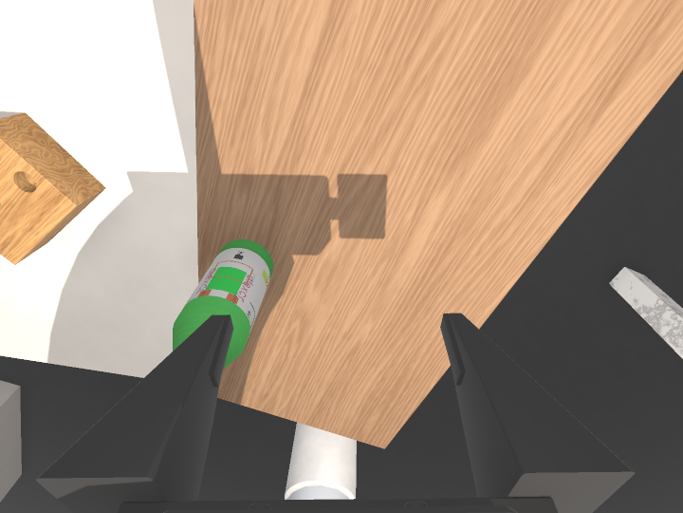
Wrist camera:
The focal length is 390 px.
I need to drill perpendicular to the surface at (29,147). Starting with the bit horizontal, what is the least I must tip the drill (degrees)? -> 0°
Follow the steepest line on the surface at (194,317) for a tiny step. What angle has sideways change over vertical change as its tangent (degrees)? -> 22°
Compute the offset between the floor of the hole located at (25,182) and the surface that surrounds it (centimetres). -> 1.1 cm
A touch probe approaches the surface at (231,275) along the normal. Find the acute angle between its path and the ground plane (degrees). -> 0°
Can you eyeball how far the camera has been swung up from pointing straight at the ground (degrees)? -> 30°
